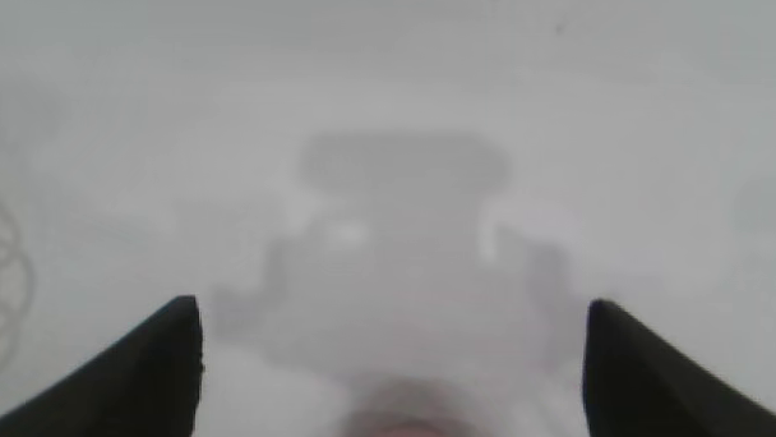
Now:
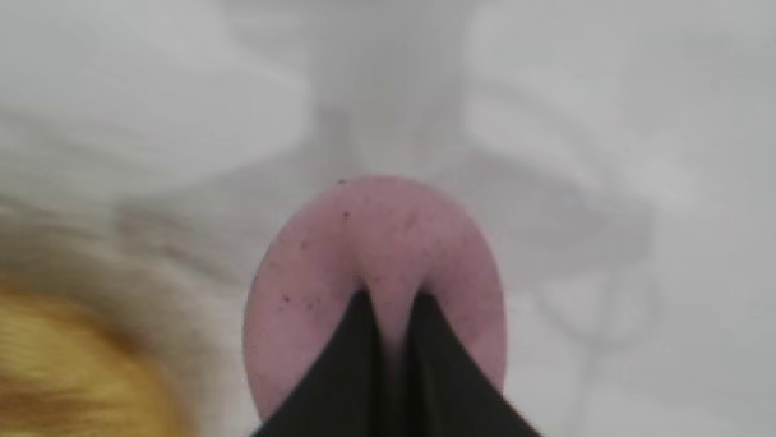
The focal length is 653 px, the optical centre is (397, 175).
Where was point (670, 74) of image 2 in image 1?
[429, 305]
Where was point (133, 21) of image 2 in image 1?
[67, 318]
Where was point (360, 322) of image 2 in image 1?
on the gripper
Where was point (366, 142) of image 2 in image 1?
[233, 383]
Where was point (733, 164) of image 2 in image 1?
[487, 363]
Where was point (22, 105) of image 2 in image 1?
out of view
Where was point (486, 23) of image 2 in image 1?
[302, 287]
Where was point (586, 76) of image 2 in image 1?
[374, 313]
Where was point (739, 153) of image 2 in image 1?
[489, 355]
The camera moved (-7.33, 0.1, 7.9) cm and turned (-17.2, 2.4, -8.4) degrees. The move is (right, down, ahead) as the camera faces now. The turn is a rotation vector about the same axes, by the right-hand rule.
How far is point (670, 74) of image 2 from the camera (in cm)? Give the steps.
Match in image 1: (429, 305)
Lens distortion: small
Corrected for the turn = (429, 305) rotated by (17.2, -2.4, 8.4) degrees = (397, 109)
Shift in x = 397 - 670 = -273 px
Pixels from centre = 397 - 397 = 0 px
Depth = (focal length · move right - pixels from centre · move ahead) / shift = (653 · (-7.33) - 0 · 7.9) / (-273) = (-4786.49 - 0) / (-273) = -4786.49 / (-273) = 17.5 cm
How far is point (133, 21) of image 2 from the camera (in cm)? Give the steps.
Match in image 1: (67, 318)
Lens distortion: small
Corrected for the turn = (67, 318) rotated by (17.2, -2.4, 8.4) degrees = (32, 69)
Shift in x = 32 - 133 = -101 px
Pixels from centre = 32 - 397 = -365 px
Depth = (focal length · move right - pixels from centre · move ahead) / shift = (653 · (-7.33) - (-365) · 7.9) / (-101) = (-4786.49 - (-2883.5)) / (-101) = -1902.99 / (-101) = 18.8 cm
